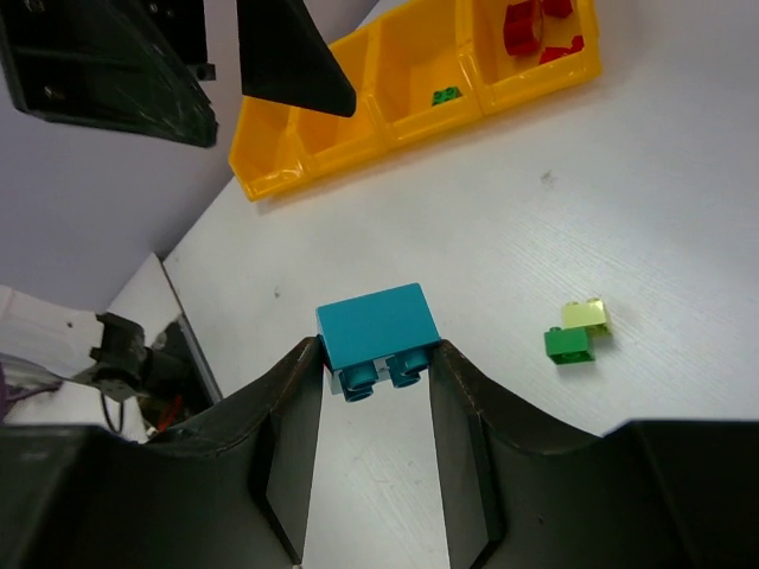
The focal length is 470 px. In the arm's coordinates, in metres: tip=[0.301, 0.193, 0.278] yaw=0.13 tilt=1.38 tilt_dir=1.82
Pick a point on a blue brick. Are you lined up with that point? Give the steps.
Blue brick: pixel (381, 334)
Where the gripper would land if lowered straight down: (375, 347)
Error right in the picture: about 0.011 m
Error up in the picture: about -0.002 m
Picture right, in the arm's axes = (cos(yaw), sin(yaw)) = (cos(0.13), sin(0.13)) = (0.992, 0.130)
Picture up, in the arm's axes = (-sin(yaw), cos(yaw)) = (-0.130, 0.992)
Move = error right * picture right + error up * picture up = 0.011 * (0.992, 0.130) + (-0.002) * (-0.130, 0.992) = (0.011, -0.001) m
Target = tip + move = (0.301, 0.193) + (0.011, -0.001) = (0.312, 0.192) m
Distance to move = sqrt(0.011^2 + (-0.001)^2) = 0.011 m
Lined up (within 0.02 m)? 0.011 < 0.02, so yes
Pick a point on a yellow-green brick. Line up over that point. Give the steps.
Yellow-green brick: pixel (588, 314)
Where the gripper would land if lowered straight down: (375, 347)
Error right in the picture: about 0.041 m
Error up in the picture: about 0.098 m
Picture right, in the arm's axes = (cos(yaw), sin(yaw)) = (cos(0.13), sin(0.13)) = (0.992, 0.130)
Picture up, in the arm's axes = (-sin(yaw), cos(yaw)) = (-0.130, 0.992)
Move = error right * picture right + error up * picture up = 0.041 * (0.992, 0.130) + 0.098 * (-0.130, 0.992) = (0.028, 0.103) m
Target = tip + move = (0.301, 0.193) + (0.028, 0.103) = (0.329, 0.296) m
Distance to move = sqrt(0.028^2 + 0.103^2) = 0.107 m
Already lined up (within 0.02 m)? 0.107 >= 0.02, so no
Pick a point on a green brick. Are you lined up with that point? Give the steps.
Green brick: pixel (567, 346)
Where the gripper would land if lowered straight down: (375, 347)
Error right in the picture: about 0.021 m
Error up in the picture: about 0.076 m
Picture right, in the arm's axes = (cos(yaw), sin(yaw)) = (cos(0.13), sin(0.13)) = (0.992, 0.130)
Picture up, in the arm's axes = (-sin(yaw), cos(yaw)) = (-0.130, 0.992)
Move = error right * picture right + error up * picture up = 0.021 * (0.992, 0.130) + 0.076 * (-0.130, 0.992) = (0.011, 0.078) m
Target = tip + move = (0.301, 0.193) + (0.011, 0.078) = (0.312, 0.271) m
Distance to move = sqrt(0.011^2 + 0.078^2) = 0.079 m
Lined up (within 0.02 m)? 0.079 >= 0.02, so no
